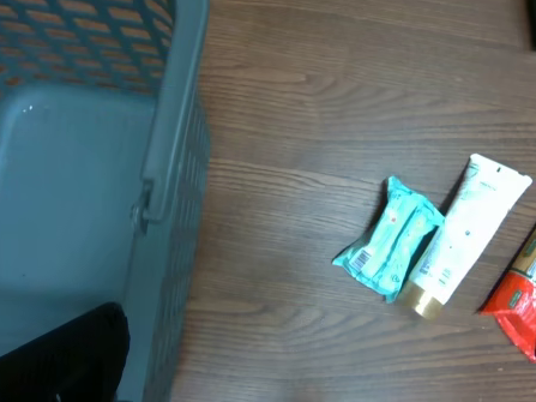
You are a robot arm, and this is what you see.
[request] Depth to the teal packet, please. Measure in inches. Reply in plain English.
[reply] I'd say 17.4 in.
[request] Sideways move to line up with the teal packet, please. Measure in inches. Reply in plain English.
[reply] Roughly 2.1 in to the right.
[request] left/right distance from the fingertips to the tube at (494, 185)
Measure in inches. Reply in plain English.
[reply] 7.8 in to the right, more or less.
[request] How far in front of the tool tip does the tube sit along the gripper's axis, ignoring sideways offset in inches? Reply in plain English.
[reply] Something like 13.6 in.
